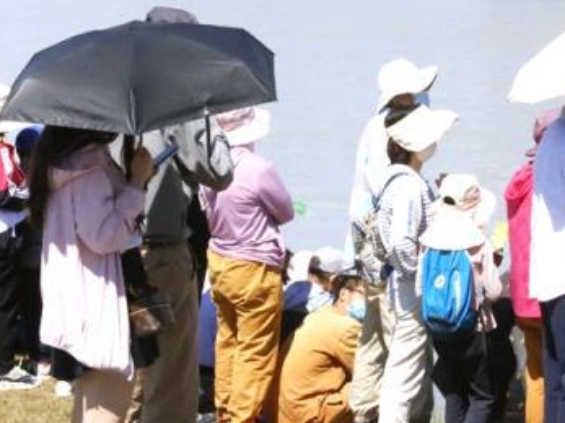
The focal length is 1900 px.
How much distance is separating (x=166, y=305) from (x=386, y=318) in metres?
2.40

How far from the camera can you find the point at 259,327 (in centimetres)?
813

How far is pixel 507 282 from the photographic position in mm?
7519

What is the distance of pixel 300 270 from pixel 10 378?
1.45 metres

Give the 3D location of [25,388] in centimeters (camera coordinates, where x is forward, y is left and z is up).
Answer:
(893, 120, -82)

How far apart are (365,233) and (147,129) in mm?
2730

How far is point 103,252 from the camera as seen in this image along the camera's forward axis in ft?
17.2

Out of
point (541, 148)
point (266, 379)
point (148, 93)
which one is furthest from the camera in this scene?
point (266, 379)

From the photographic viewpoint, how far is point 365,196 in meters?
7.68

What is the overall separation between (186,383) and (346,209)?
7.81 meters

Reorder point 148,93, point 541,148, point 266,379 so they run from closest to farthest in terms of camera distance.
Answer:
point 148,93 → point 541,148 → point 266,379

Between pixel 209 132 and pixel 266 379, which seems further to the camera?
pixel 266 379

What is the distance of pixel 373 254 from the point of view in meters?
7.61

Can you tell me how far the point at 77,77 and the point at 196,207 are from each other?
70cm

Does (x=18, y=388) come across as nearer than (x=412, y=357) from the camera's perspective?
No

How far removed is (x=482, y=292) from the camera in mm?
7349

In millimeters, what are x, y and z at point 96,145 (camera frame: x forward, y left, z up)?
(5248, 511, 182)

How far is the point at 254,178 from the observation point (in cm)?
790

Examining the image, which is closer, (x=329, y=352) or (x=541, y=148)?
(x=541, y=148)

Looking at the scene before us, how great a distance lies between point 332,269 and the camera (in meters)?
8.62

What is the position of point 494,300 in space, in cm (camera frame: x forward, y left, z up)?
(737, -82, -35)

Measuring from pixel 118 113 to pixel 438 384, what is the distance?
2.62 m

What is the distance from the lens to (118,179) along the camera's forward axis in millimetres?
5267
